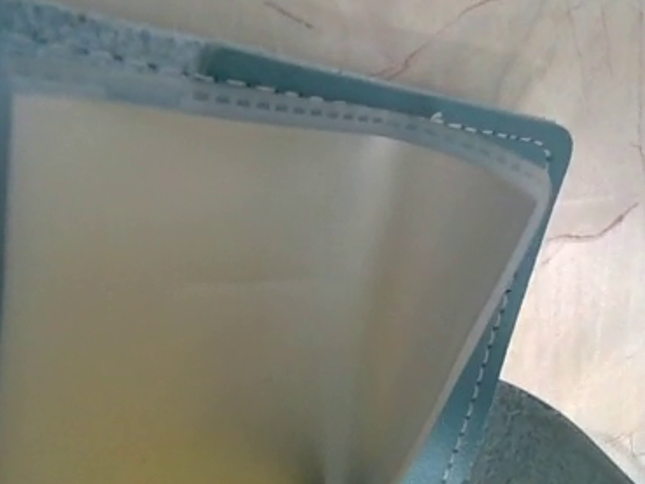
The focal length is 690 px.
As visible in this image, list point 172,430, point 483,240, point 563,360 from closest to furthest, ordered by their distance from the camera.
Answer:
point 172,430, point 483,240, point 563,360

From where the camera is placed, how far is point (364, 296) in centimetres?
8.0

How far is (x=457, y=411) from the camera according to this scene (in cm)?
10.4

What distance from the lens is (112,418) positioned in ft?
0.21

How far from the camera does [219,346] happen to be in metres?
0.07

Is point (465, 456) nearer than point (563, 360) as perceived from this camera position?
Yes

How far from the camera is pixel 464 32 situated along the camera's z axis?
9.0 cm

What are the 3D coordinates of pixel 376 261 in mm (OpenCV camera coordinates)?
(6, 2, 80)

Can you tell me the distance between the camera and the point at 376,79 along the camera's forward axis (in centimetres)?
8.0

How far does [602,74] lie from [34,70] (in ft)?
0.30

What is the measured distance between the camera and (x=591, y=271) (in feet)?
0.46

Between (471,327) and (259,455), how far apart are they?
37 mm

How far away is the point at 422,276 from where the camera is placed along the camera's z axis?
0.288 ft

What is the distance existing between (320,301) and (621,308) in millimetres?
106

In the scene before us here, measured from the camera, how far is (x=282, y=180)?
0.07 metres

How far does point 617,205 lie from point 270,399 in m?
0.09

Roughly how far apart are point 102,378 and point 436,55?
5.7cm

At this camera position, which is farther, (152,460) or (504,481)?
(504,481)

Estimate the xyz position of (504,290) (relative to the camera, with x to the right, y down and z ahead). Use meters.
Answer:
(0.027, 0.007, 0.102)

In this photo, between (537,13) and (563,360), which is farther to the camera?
(563,360)

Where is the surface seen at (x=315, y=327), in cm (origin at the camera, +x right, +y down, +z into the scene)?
(-0.1, 1.0, 7.6)

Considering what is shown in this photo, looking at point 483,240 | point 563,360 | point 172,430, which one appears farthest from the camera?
point 563,360

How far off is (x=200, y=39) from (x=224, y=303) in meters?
0.03
